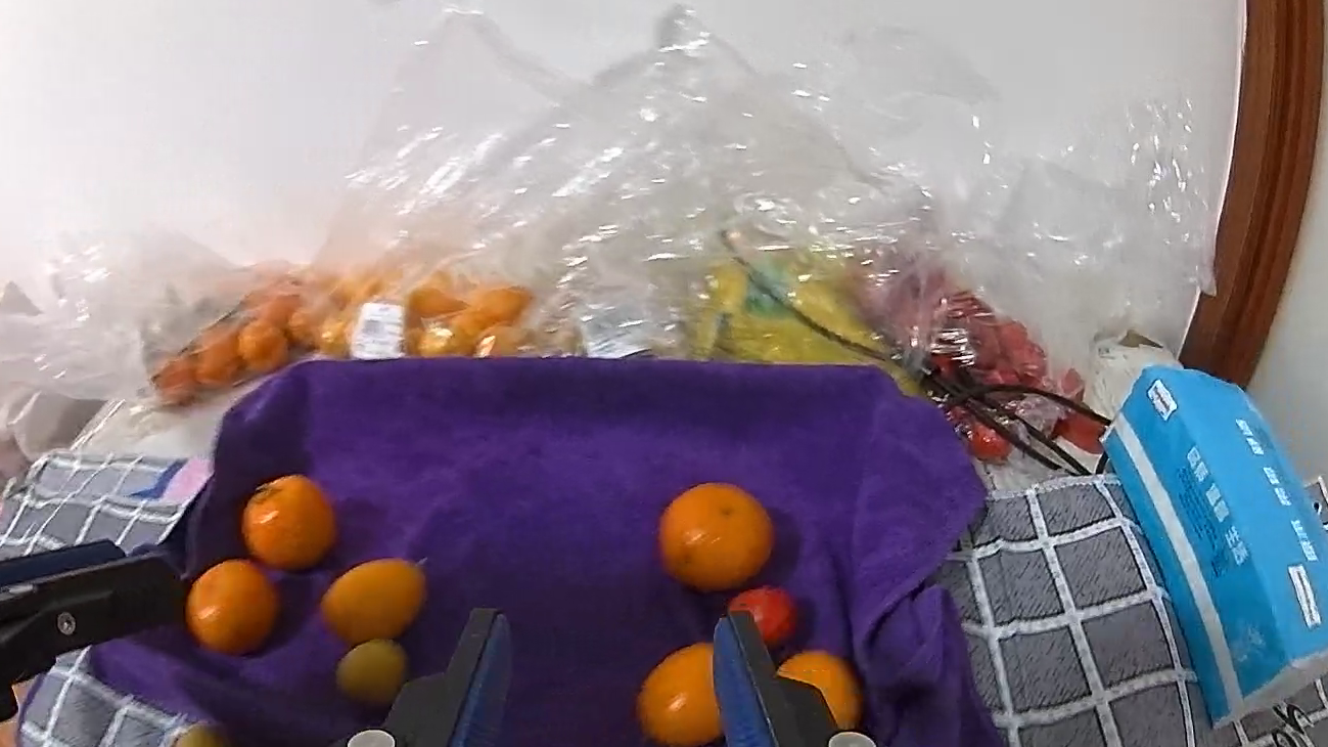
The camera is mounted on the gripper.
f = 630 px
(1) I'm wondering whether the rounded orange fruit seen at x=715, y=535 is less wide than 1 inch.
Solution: no
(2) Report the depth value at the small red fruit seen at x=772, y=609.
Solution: The camera is 8.3 inches from the small red fruit seen at x=772, y=609.
